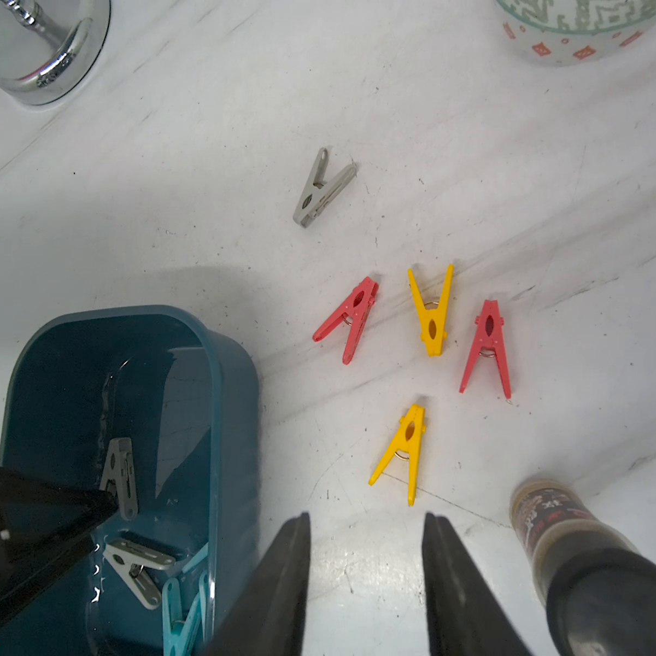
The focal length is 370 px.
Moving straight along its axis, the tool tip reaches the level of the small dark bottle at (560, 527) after 3.6 cm.
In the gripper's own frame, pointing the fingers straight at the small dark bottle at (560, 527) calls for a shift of 7.6 cm to the right and 4.5 cm down.
